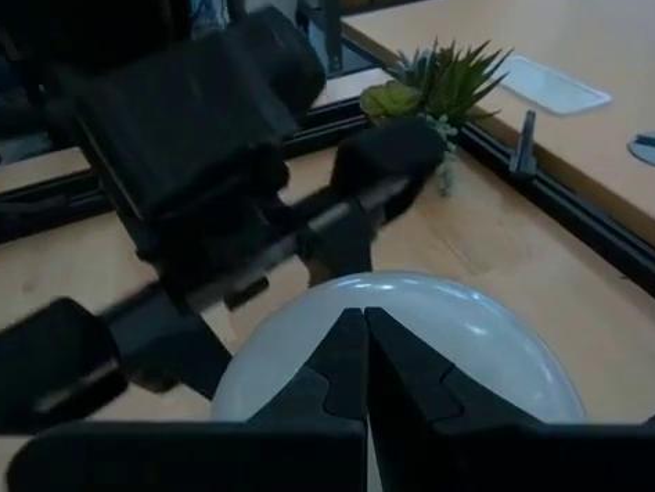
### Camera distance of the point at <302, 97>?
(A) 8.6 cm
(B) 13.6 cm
(B) 13.6 cm

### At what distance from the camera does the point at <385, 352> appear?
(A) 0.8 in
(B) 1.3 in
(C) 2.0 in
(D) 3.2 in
(D) 3.2 in

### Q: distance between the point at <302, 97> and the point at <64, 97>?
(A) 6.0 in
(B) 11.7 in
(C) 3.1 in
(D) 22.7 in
(C) 3.1 in

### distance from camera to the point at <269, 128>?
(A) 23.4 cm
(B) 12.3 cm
(B) 12.3 cm

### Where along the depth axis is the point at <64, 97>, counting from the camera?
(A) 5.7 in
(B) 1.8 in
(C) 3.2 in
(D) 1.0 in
(A) 5.7 in

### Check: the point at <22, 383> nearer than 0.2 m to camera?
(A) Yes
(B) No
(A) Yes

